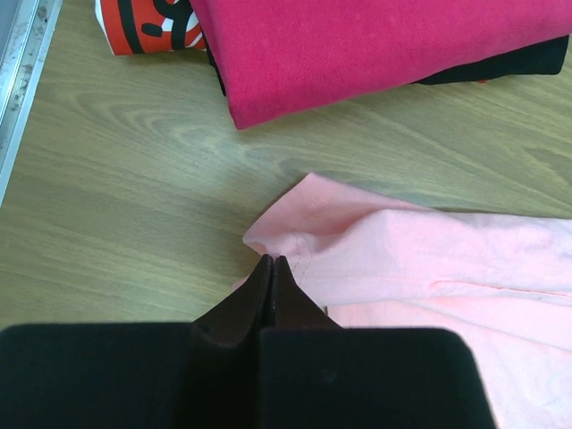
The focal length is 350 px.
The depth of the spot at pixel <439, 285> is 27 cm.
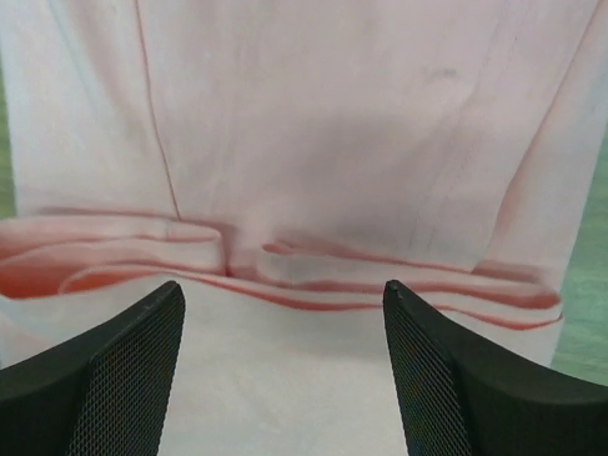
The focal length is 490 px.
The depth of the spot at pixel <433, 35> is 17 cm.
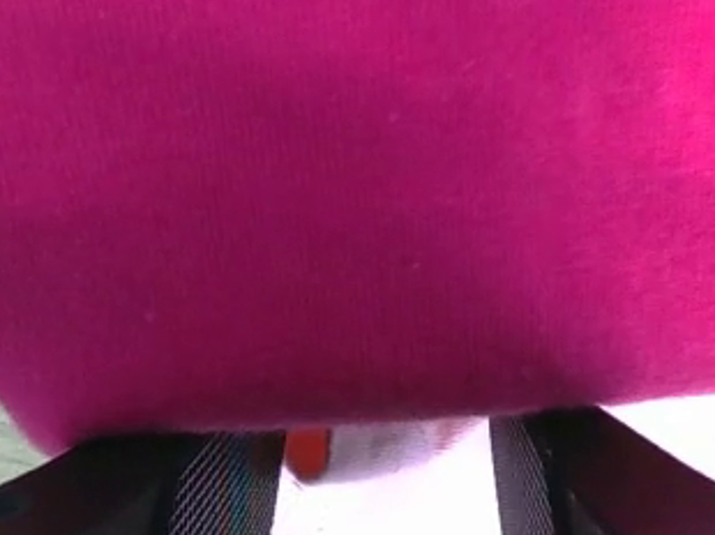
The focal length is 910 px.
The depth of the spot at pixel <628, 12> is 8 cm.
